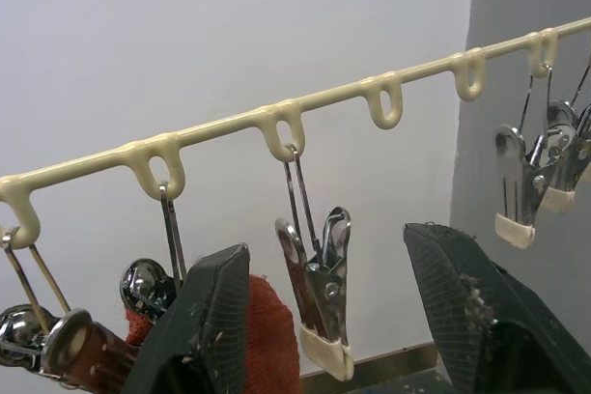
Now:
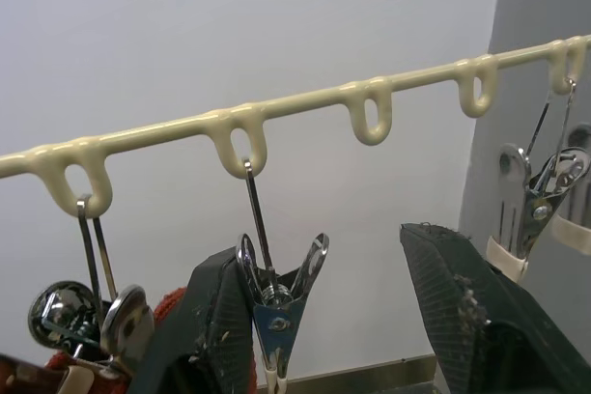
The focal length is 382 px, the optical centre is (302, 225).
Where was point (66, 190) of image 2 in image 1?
moved
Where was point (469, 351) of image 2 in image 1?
on the gripper
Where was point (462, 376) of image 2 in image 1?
on the gripper
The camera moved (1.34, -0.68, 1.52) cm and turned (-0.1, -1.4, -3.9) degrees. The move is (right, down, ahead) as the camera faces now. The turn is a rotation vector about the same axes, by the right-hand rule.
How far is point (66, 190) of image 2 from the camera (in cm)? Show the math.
Same point in image 1: it moved, so can't triangulate
Depth ≈ 11.9 cm
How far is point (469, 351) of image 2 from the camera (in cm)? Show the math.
Same point in image 1: it moves with the camera, so can't triangulate
Depth ≈ 6.7 cm
